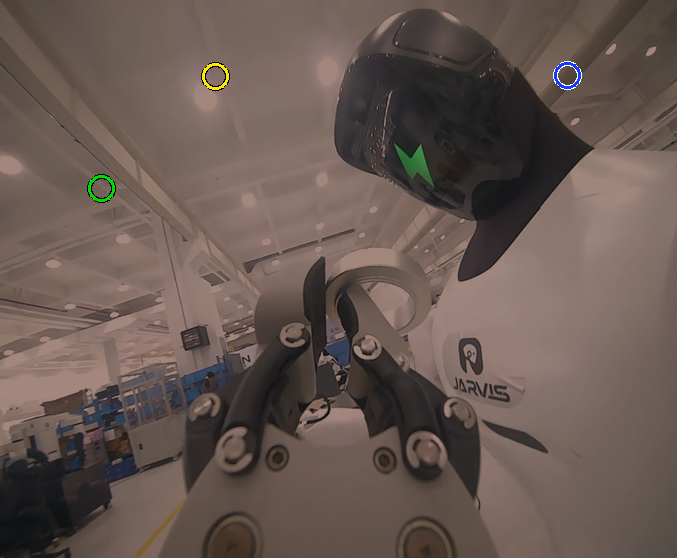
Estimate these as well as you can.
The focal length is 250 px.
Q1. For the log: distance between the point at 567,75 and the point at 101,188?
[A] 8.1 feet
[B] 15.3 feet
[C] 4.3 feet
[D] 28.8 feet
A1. [D] 28.8 feet

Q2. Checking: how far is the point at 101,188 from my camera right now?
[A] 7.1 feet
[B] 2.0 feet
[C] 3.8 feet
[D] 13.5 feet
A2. [D] 13.5 feet

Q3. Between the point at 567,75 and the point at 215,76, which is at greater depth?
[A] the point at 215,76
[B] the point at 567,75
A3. [B] the point at 567,75

